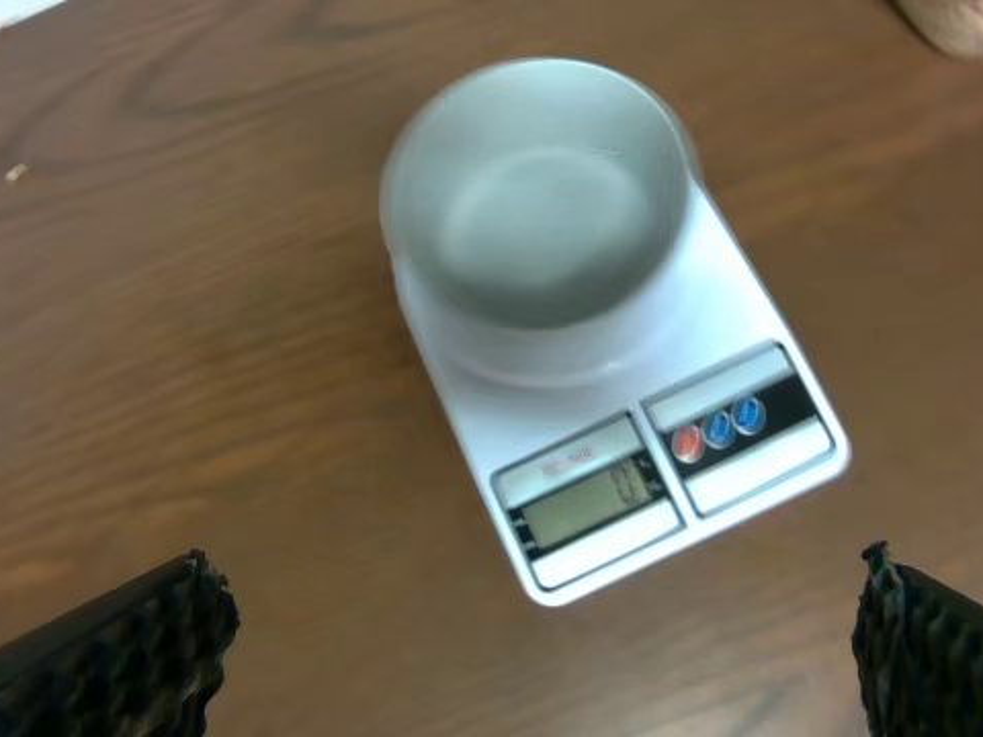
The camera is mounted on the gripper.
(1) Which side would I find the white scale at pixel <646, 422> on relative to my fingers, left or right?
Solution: right
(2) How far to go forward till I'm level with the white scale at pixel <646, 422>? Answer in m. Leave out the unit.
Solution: 0.178
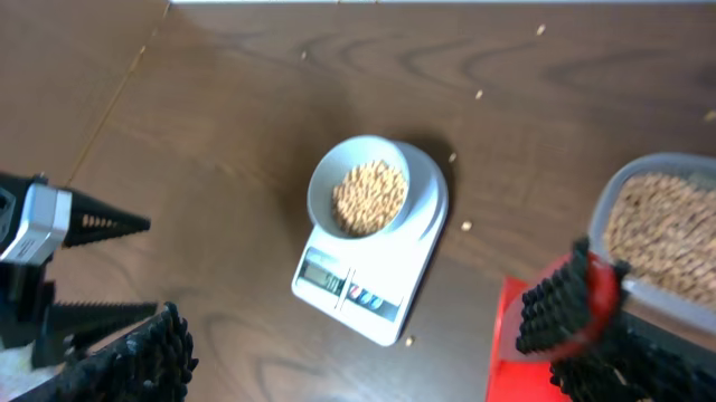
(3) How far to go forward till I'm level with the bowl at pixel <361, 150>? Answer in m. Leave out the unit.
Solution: 0.334
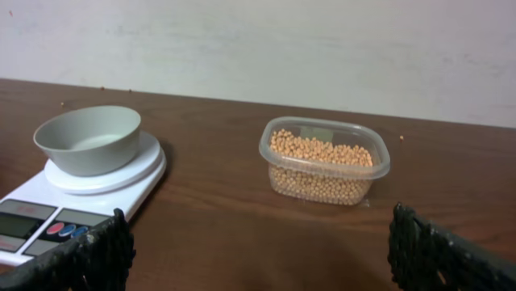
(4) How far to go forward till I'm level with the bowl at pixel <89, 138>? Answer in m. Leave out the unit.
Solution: 0.267
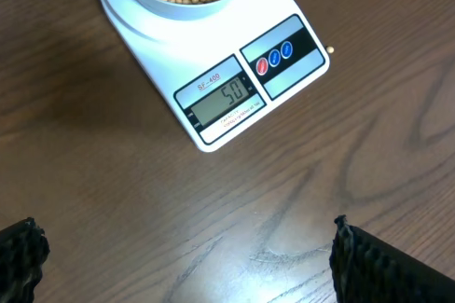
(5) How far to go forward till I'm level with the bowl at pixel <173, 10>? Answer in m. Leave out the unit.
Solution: 0.164
